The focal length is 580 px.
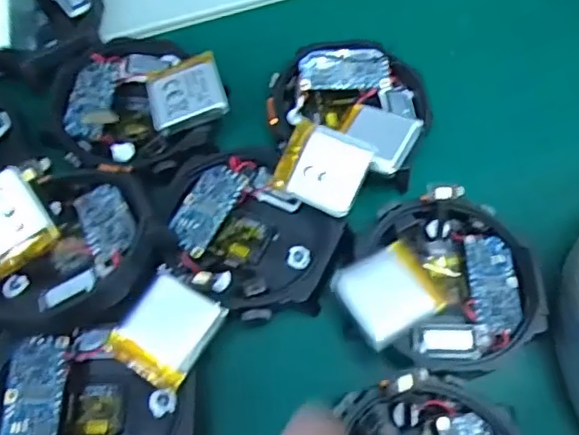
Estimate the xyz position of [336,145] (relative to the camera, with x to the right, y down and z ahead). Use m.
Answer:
(0.013, -0.020, 0.161)

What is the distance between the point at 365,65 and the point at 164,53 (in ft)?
0.215

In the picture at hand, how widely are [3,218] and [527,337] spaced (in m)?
0.138

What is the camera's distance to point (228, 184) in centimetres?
16.7

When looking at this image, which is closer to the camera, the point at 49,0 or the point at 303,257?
the point at 303,257

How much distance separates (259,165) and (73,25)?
8.4cm

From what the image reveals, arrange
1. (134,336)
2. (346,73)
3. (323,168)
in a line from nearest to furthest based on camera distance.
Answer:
(134,336) → (323,168) → (346,73)

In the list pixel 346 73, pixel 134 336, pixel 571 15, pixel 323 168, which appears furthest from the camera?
pixel 571 15

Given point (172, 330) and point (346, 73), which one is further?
point (346, 73)

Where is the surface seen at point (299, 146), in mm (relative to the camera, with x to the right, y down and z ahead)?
(3, -20, 163)

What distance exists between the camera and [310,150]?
0.529ft

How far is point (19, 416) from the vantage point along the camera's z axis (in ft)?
0.439

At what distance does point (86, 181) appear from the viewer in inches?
6.47

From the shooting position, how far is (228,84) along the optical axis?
0.627 ft

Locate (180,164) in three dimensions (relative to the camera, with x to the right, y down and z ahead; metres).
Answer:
(-0.032, -0.015, 0.170)

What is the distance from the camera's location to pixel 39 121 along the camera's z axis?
0.178 metres

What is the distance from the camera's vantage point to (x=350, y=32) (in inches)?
7.97

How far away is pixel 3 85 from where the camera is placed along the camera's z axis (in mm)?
184

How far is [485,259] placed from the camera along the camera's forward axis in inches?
6.34

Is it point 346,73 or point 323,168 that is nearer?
point 323,168

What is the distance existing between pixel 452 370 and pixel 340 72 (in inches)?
3.78

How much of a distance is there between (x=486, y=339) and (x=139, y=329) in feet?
0.292

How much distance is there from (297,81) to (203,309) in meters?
0.081
